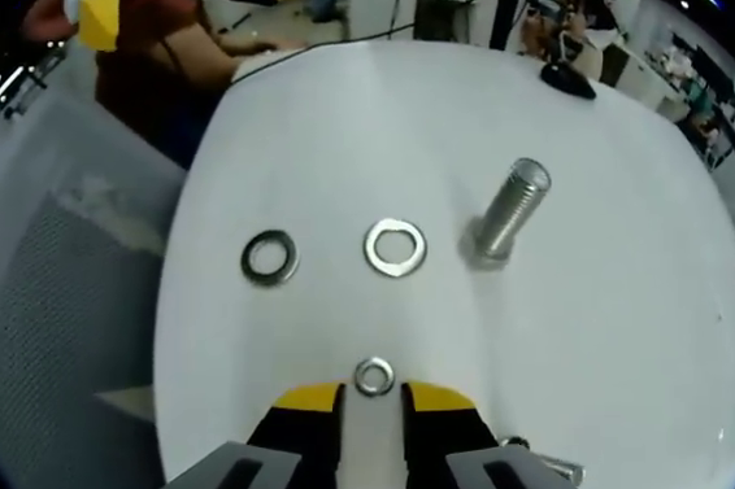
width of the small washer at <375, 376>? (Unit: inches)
Maybe 0.8 in.
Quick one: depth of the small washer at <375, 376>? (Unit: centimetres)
Approximately 12.6 cm.
